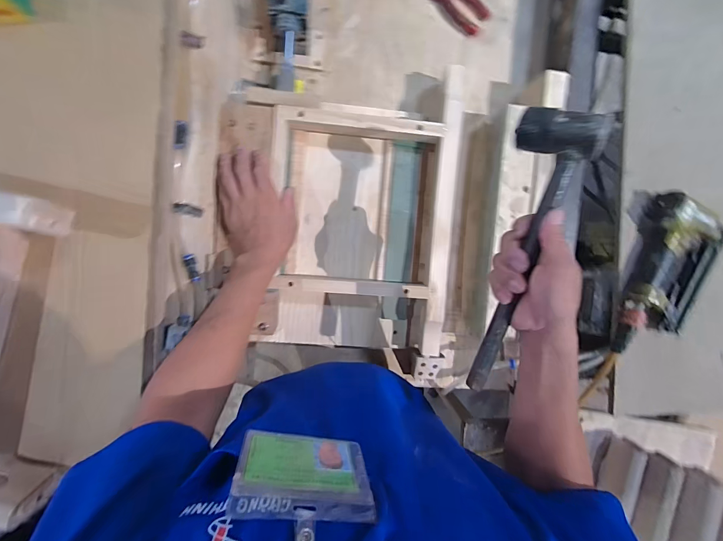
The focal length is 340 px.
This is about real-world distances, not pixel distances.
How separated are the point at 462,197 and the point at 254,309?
0.423m

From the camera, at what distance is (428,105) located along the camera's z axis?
23.97 inches

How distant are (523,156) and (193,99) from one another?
51.9cm

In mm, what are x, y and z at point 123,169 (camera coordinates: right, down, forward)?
(-292, -125, 414)

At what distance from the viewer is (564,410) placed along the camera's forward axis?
14.75 inches

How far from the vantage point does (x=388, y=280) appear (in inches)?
23.93

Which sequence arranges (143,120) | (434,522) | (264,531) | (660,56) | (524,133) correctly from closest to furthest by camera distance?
(264,531), (434,522), (524,133), (143,120), (660,56)

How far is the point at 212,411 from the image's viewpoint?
380 millimetres

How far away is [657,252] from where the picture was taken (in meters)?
0.523

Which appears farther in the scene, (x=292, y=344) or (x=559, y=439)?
(x=292, y=344)

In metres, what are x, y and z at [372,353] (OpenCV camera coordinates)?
(0.021, 0.156, 0.636)

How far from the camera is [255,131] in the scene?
1.713 ft

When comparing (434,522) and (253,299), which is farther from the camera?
(253,299)

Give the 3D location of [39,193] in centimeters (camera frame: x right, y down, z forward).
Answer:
(-39.1, -9.4, 40.8)

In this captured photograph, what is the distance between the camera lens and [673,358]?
1.935 ft

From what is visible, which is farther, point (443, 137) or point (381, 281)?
point (381, 281)

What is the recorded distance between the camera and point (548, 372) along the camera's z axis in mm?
374

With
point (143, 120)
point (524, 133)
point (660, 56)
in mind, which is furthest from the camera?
point (660, 56)

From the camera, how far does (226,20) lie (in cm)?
52.7

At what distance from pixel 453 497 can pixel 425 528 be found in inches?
1.90

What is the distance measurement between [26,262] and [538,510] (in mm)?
615

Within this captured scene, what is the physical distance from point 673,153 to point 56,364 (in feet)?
3.042

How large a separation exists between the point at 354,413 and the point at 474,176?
480mm
